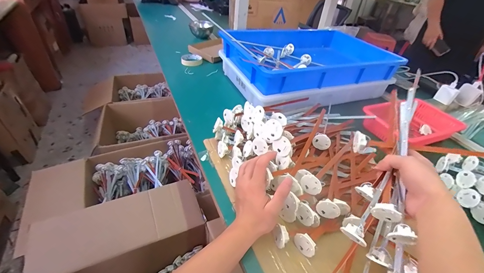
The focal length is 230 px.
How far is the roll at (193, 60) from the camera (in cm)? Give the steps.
Opposite edges: (180, 60), (202, 60)
Real size ~ 9.2 cm
Size in the image = 202 - 180 = 22 px
Depth = focal length * real size / size in the image = 230 * 9.2 / 22 = 96.2 cm
